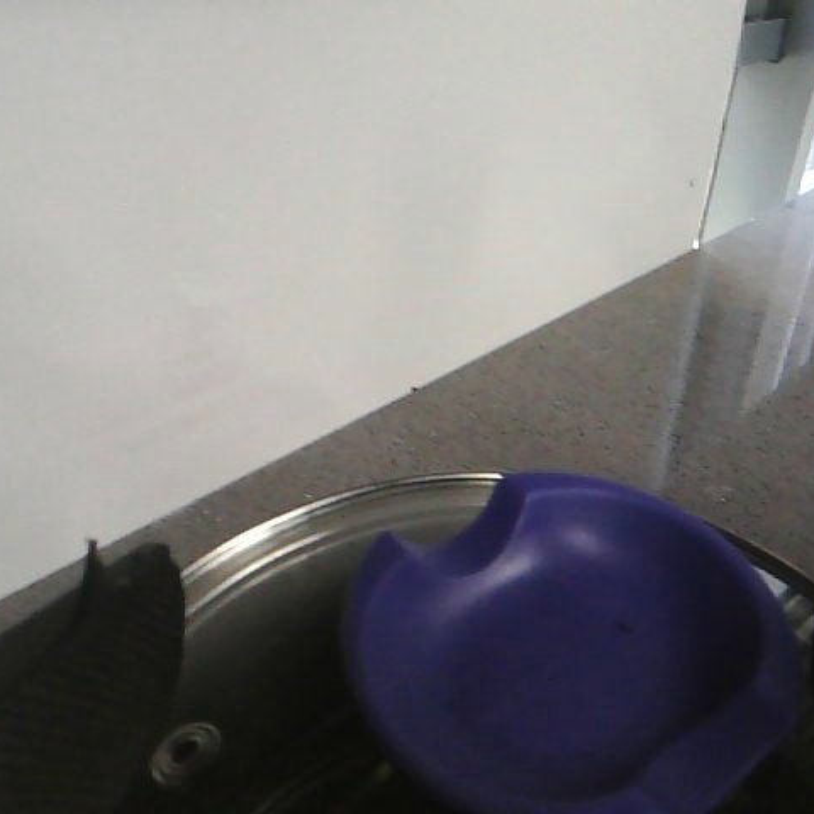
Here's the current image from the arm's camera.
Looking at the gripper, is the dished blue knob at (609, 613) off to its left or its right?
1) left 2) right
=> 2) right
Looking at the gripper, is the steel-rimmed lid at (289, 562) off to its left or its right?
1) left 2) right
=> 1) left
In the tool frame, what's the up-or-down component of the offset to the dished blue knob at (609, 613) from the tool axis in millimetres?
=> down: 2 mm
camera to the dished blue knob at (609, 613) distance pls
1) 193 mm 2) 119 mm 3) 311 mm
=> 2) 119 mm
